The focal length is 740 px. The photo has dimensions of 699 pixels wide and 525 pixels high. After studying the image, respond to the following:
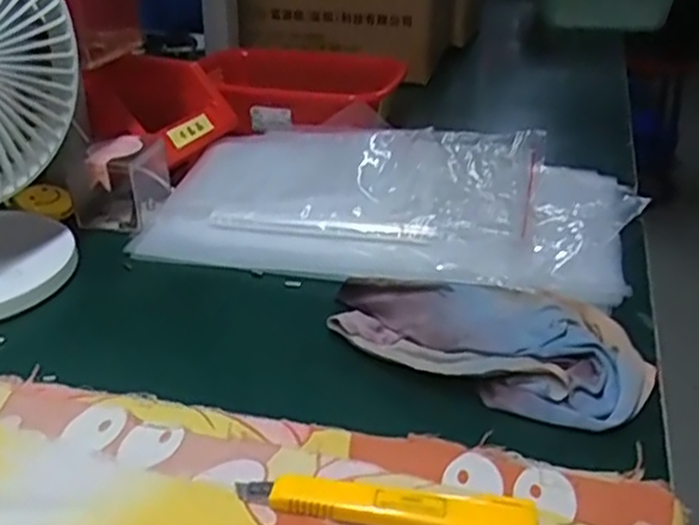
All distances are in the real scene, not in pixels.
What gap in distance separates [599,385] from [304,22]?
644 mm

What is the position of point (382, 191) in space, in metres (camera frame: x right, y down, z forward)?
(0.024, -0.051, 0.535)

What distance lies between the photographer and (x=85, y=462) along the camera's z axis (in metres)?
0.347

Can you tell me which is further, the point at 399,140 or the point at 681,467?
the point at 681,467

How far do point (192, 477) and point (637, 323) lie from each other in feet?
0.912

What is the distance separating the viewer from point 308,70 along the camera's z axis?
0.829 metres

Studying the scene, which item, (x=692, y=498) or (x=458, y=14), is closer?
(x=458, y=14)

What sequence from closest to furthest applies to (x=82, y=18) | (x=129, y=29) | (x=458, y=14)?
(x=82, y=18) < (x=129, y=29) < (x=458, y=14)

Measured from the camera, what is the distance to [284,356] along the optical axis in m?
0.451

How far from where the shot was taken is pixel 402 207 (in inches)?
20.84

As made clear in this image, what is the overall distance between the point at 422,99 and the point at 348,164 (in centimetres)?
38.1

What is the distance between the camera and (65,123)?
474 millimetres

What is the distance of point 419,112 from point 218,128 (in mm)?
333

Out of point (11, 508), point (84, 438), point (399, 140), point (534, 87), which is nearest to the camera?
point (11, 508)

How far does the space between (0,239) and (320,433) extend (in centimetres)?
28.1

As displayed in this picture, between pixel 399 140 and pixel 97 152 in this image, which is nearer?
pixel 97 152

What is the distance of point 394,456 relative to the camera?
357 mm

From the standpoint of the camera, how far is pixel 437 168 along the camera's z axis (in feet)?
1.893

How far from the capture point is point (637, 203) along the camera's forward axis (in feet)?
1.855

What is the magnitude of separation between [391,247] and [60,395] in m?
0.242

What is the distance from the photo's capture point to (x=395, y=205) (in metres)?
0.529

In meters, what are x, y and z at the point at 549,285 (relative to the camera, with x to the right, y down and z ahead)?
(0.123, 0.014, 0.458)

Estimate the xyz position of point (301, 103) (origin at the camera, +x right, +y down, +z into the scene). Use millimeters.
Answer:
(-44, -145, 673)
